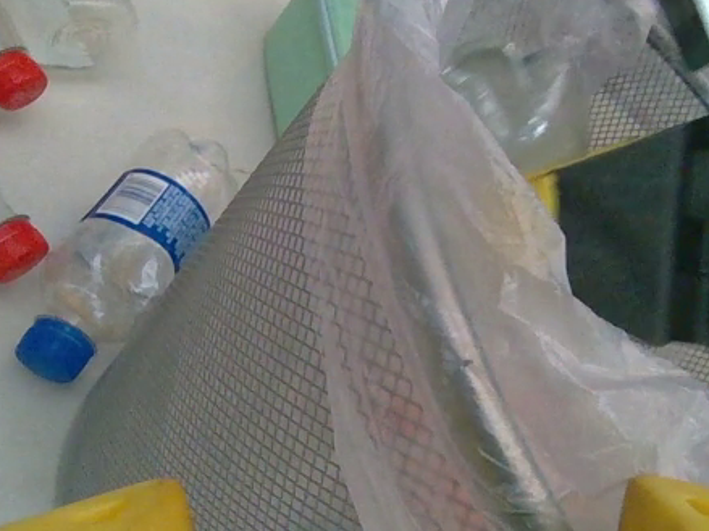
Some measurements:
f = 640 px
1. Point 36,505: less than 44 cm from camera?
A. No
B. Yes
B.
2. Quick check: how far is point 491,163 from point 36,505?
A. 18.1 cm
B. 75.2 cm
C. 46.8 cm
D. 29.1 cm
D.
3. Estimate the distance from the camera to point 491,163.
A. 8.9 cm
B. 33.2 cm
C. 17.2 cm
A.
4. How far is point 380,202 from where the picture was taken?
A. 4.8 cm
B. 17.6 cm
C. 9.2 cm
D. 2.5 cm
C.
